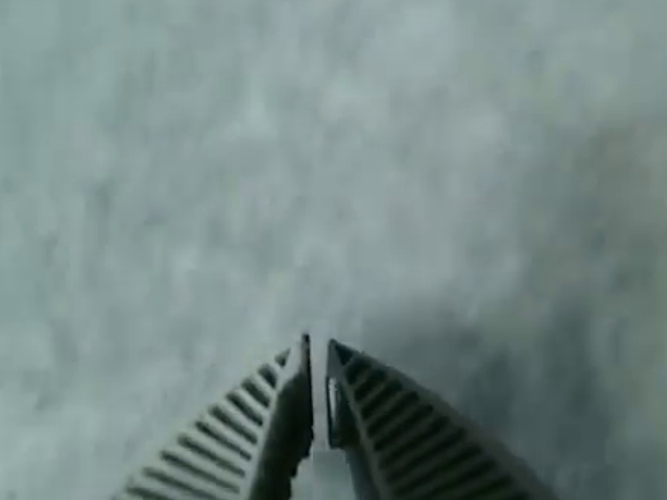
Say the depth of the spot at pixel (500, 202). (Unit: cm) 14.7
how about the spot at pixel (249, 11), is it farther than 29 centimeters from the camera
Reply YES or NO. NO
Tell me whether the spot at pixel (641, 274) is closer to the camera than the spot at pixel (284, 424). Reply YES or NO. NO
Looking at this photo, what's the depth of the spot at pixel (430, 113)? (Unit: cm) 15.0
